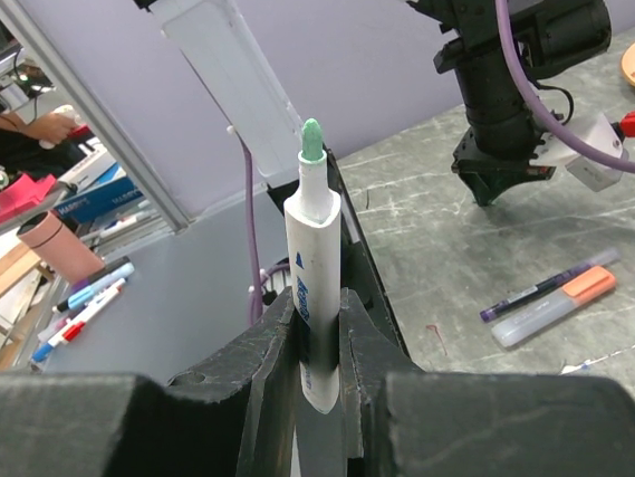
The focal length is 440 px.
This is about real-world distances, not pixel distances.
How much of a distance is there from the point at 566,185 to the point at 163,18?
45.3cm

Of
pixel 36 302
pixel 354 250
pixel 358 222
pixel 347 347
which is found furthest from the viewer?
pixel 36 302

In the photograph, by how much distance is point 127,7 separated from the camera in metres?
0.618

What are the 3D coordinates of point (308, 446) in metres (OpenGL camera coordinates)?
(-0.008, -0.185, -0.388)

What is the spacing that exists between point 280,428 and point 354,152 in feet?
2.391

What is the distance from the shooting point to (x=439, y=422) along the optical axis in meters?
0.031

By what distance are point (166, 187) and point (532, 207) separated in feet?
1.925

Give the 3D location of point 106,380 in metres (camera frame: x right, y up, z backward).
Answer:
(-0.017, -0.011, -0.035)

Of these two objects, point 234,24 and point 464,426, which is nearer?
point 464,426

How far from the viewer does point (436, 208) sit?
56.4 cm

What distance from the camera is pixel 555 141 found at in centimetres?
40.2

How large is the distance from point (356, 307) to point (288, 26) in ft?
2.106

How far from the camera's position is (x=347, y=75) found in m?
0.718

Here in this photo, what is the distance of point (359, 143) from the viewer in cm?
78.8

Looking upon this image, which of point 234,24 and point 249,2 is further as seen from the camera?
point 249,2

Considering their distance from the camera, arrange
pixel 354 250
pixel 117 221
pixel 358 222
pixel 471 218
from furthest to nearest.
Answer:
pixel 117 221 > pixel 358 222 > pixel 354 250 > pixel 471 218

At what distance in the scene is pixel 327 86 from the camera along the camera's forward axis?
0.724 metres

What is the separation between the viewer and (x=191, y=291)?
647 millimetres

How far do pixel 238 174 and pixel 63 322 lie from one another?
1.219 ft

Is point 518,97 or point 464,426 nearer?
point 464,426

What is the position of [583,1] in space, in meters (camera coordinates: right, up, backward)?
(0.210, 0.187, -0.337)

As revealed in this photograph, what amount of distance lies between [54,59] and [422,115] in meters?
0.574

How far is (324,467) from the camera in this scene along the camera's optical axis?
0.367 m
